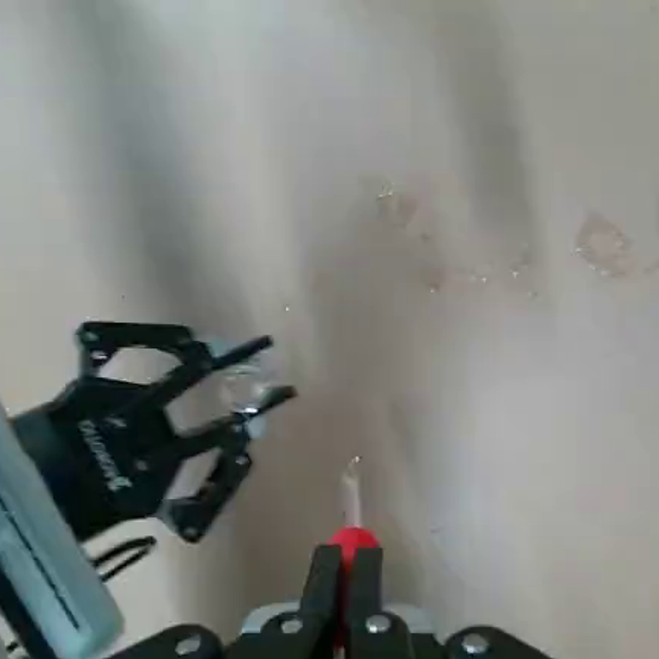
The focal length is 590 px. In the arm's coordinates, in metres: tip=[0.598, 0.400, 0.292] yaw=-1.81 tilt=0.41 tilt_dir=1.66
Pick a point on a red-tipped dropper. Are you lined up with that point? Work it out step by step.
Red-tipped dropper: pixel (352, 516)
Going straight down, the gripper lands at: (530, 350)
Offset right in the image ≈ -0.144 m
Offset up in the image ≈ -0.159 m
Image right, in the arm's axes = (cos(yaw), sin(yaw)) = (cos(-1.81), sin(-1.81)) = (-0.237, -0.972)
Image up, in the arm's axes = (-sin(yaw), cos(yaw)) = (0.972, -0.237)
Move = offset right · image right + offset up · image up = -0.144 · (-0.237, -0.972) + (-0.159) · (0.972, -0.237) = (-0.120, 0.178) m
Goal = tip + move = (0.598, 0.400) + (-0.120, 0.178) = (0.478, 0.578) m
Length of the move = √((-0.120)² + 0.178²) = 0.215 m
Lined up (within 0.02 m)? 0.215 ≥ 0.02, so no
